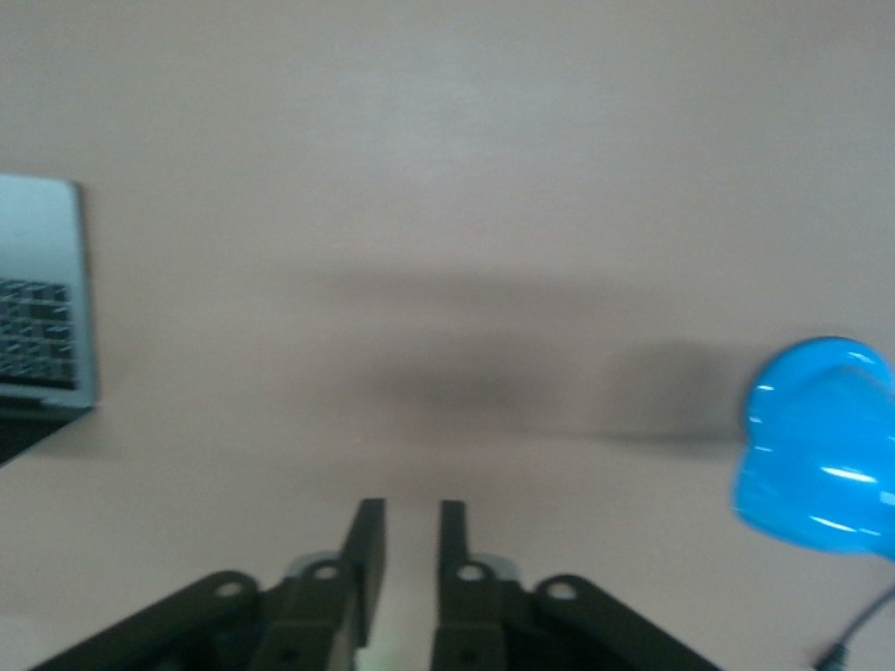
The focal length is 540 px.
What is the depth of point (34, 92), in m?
0.45
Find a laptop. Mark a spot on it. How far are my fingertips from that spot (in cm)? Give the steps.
Where the fingertips would meet: pixel (415, 534), depth ≈ 16.4 cm
Laptop: pixel (48, 364), depth ≈ 50.5 cm
Forward = object depth - fingertip depth = 50.5 - 16.4 = 34.1 cm
Right of the fingertips ≈ -36.9 cm
Down from the fingertips ≈ -3.5 cm
Straight-line distance = sqrt(forward^2 + right^2 + down^2) = sqrt(34.1^2 + (-36.9)^2 + (-3.5)^2) = 50.4 cm
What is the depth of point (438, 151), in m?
0.46
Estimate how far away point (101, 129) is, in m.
0.46
